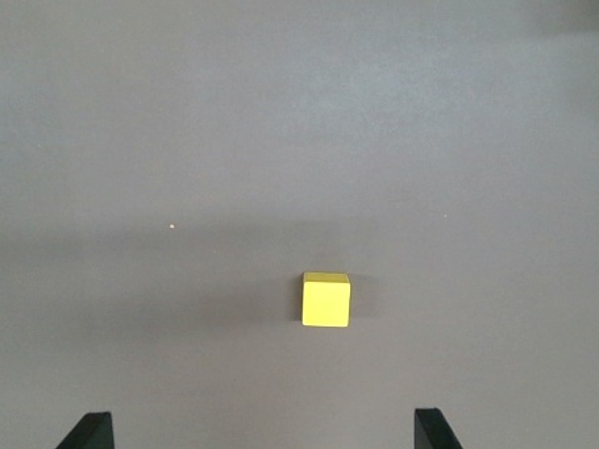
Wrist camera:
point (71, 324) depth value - 599 mm.
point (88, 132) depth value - 563 mm.
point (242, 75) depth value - 551 mm.
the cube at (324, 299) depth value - 539 mm.
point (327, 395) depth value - 609 mm.
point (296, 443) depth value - 619 mm.
